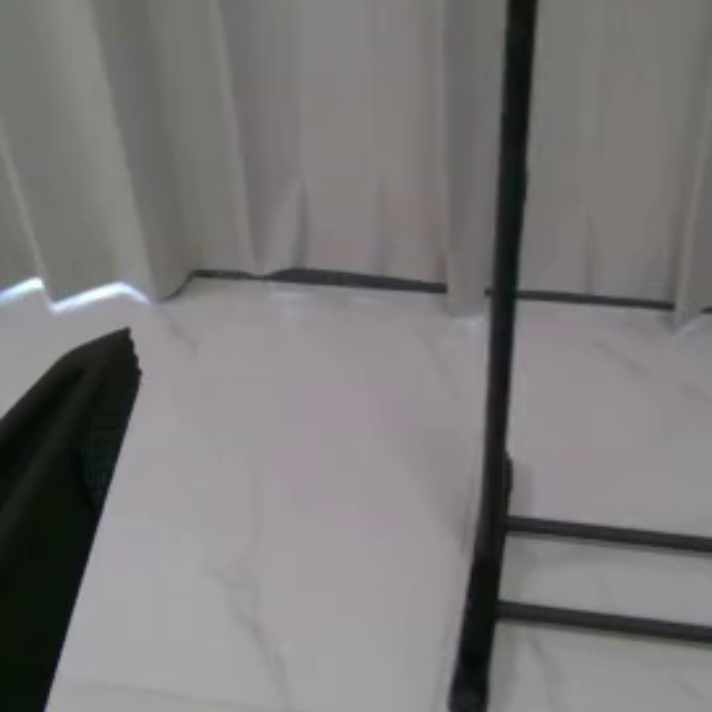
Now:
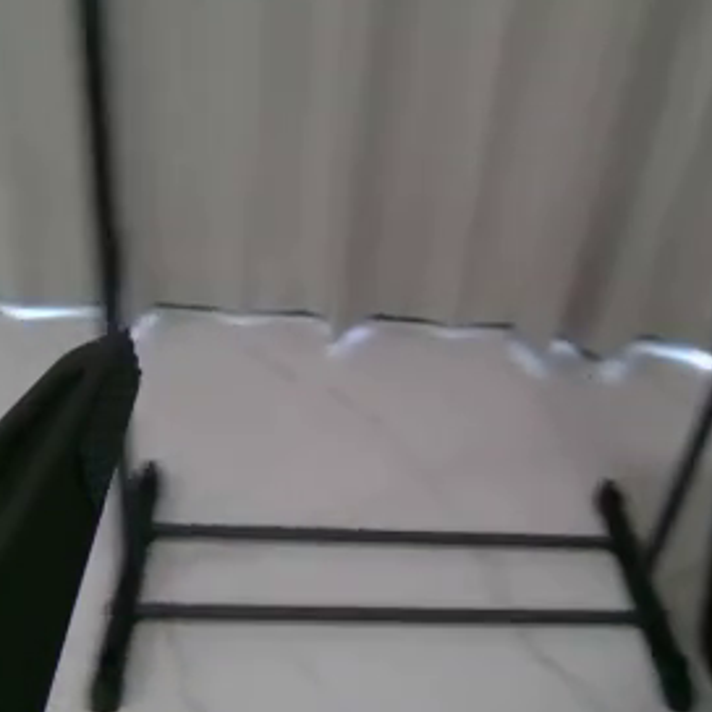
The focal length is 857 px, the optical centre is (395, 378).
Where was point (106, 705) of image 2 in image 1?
[471, 710]
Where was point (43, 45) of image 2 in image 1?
[404, 17]
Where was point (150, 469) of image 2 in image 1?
[508, 460]
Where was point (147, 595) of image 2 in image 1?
[506, 594]
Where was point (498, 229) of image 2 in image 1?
out of view
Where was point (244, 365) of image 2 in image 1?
[587, 357]
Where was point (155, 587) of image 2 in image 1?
[514, 586]
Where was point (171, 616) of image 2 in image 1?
[533, 619]
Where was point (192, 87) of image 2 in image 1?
[553, 51]
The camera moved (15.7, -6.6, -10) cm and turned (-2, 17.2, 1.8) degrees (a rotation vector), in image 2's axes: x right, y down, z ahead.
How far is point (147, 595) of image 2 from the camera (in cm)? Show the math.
Match in image 1: (506, 594)
Lens distortion: small
Corrected for the turn = (506, 594) rotated by (2, -17.2, -1.8) degrees = (253, 564)
Parallax in x = 253 - 147 = 106 px
Pixels from centre = 253 - 395 = -142 px
Depth = (focal length * move right - pixels from centre * move ahead) / parallax = (857 * 15.7 - (-142) * (-10)) / 106 = (13454.9 - 1420) / 106 = 12034.9 / 106 = 113.5 cm
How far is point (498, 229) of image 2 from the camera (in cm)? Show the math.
Match in image 1: out of view, so can't triangulate
Depth: about 157.2 cm
